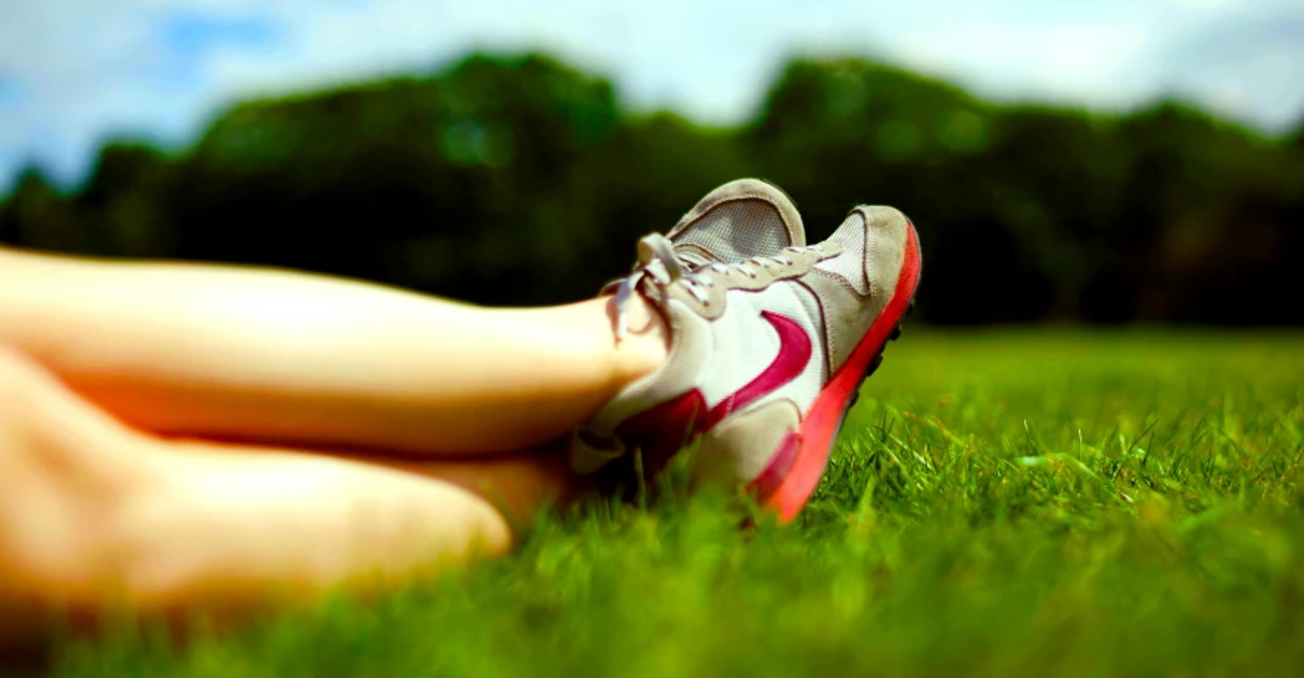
**what is distance of the pink shoe sole to the camera
[A] 1089 mm
[B] 348 mm
[C] 616 mm
[D] 197 mm**
[A] 1089 mm

**Tell me how far into the scene the mesh panel on shoe at x=738, y=231 sits, measured from the camera.
[A] 2229 mm
[B] 1199 mm**
[B] 1199 mm

**Longest side of the mesh panel on shoe at x=738, y=231 — how long?
[A] 100 mm
[B] 142 mm**
[A] 100 mm

**Estimate how far from the lens the nike swoosh logo at x=704, y=418 is.
[A] 1000 mm
[B] 675 mm**
[A] 1000 mm

**I'd like the real length of the pink shoe sole, please.
[A] 382 mm
[B] 102 mm
[C] 246 mm
[D] 158 mm**
[C] 246 mm

**What is the maximum extent of the nike swoosh logo at x=704, y=418?
[A] 150 mm
[B] 335 mm
[C] 224 mm**
[A] 150 mm

